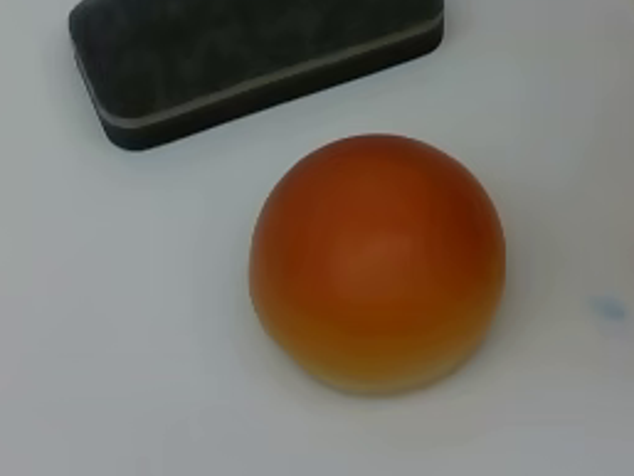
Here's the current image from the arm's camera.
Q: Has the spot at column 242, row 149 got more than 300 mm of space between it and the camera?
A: yes
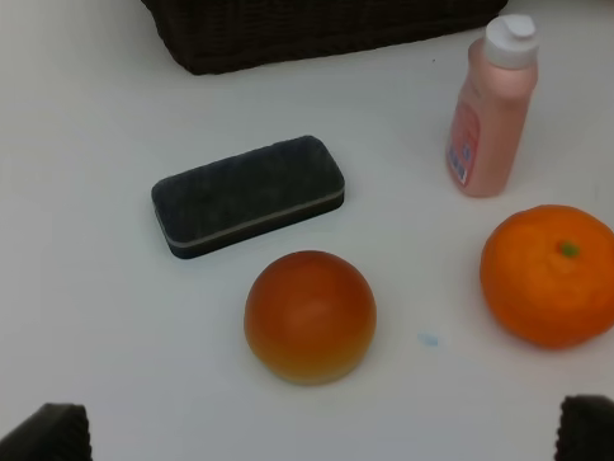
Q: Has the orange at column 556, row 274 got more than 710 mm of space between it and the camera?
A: no
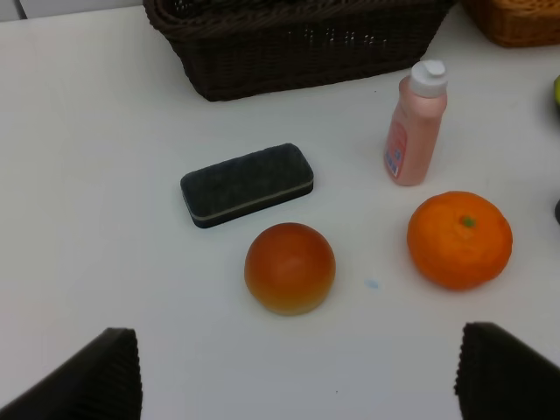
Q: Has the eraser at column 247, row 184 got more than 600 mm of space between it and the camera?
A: no
